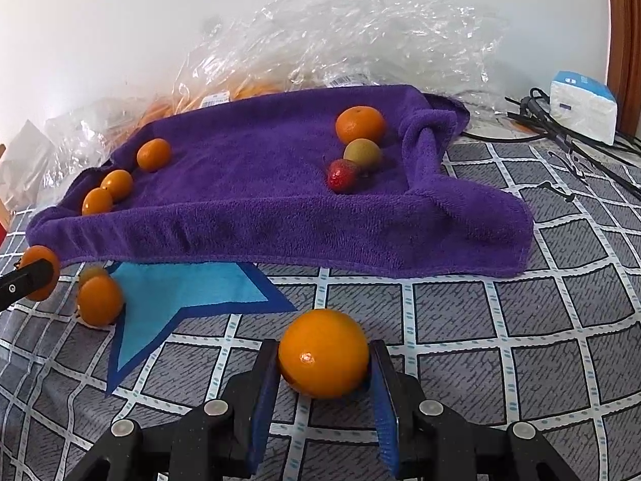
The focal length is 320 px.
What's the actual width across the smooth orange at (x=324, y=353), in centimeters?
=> Around 3.2cm.
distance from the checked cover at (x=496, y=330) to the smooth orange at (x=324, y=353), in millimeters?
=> Around 81mm.
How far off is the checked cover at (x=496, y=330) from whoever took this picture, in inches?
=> Around 4.9in.
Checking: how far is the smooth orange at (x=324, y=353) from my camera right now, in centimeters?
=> Around 10.2cm.
